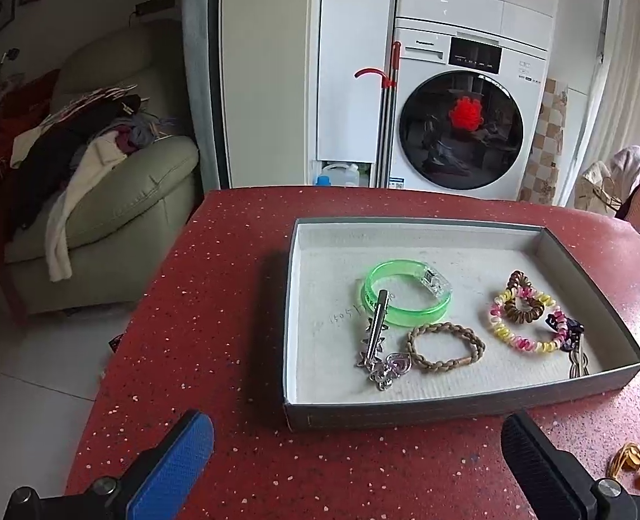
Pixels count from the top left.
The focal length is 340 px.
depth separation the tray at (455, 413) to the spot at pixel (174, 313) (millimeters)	105
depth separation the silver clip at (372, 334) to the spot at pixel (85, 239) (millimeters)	558
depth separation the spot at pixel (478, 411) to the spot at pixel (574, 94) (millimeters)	925
